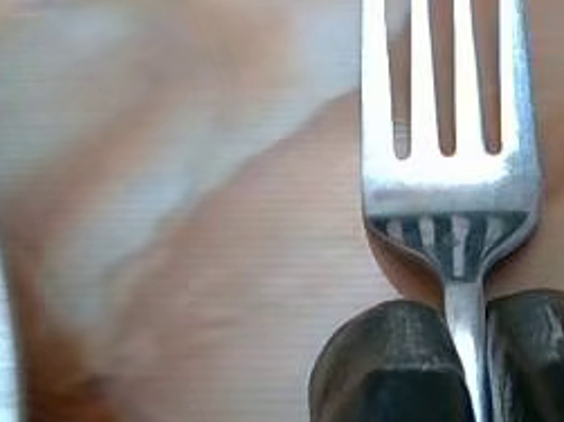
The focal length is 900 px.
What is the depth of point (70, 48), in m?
0.14
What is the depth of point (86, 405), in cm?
10.9
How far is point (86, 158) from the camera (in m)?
0.13
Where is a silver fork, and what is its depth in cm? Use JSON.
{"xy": [459, 207], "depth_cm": 11.8}
